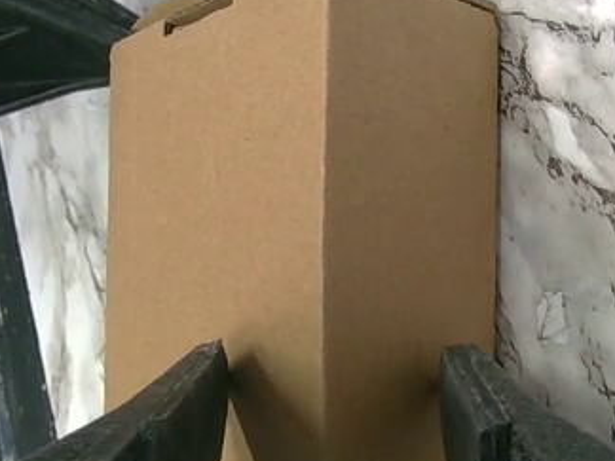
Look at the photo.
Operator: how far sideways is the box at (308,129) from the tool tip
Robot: 0.4 cm to the left
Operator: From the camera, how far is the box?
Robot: 13.6 cm
